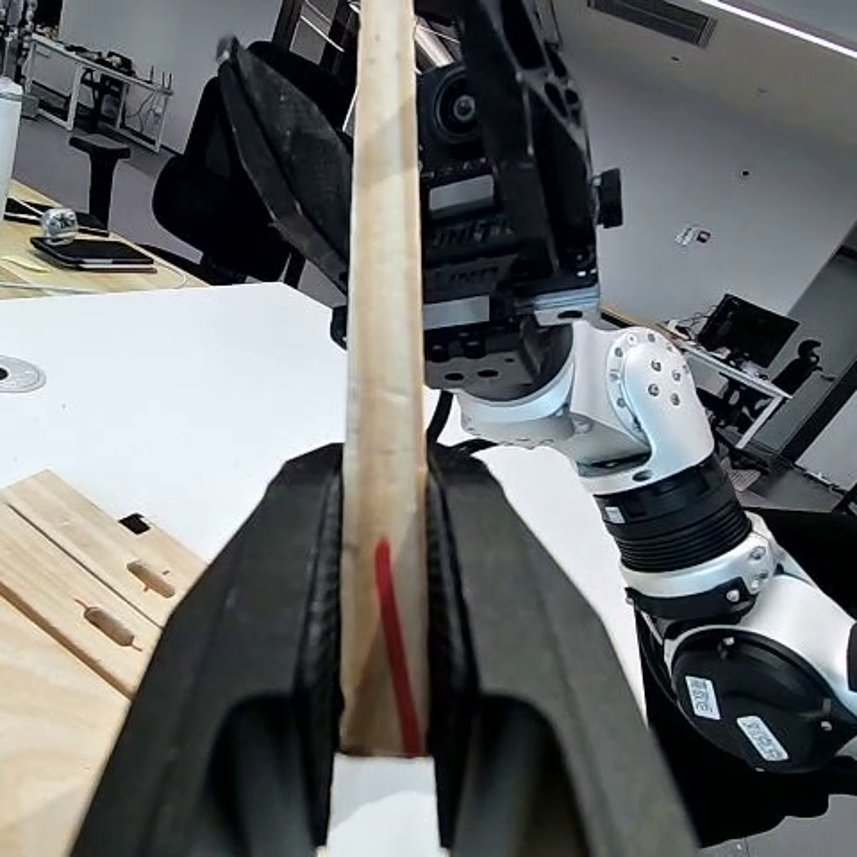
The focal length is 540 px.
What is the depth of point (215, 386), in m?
0.575
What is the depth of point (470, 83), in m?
0.120
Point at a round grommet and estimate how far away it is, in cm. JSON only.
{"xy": [4, 375], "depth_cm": 44.0}
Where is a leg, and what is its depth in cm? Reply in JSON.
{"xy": [384, 270], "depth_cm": 8.6}
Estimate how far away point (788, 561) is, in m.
0.279
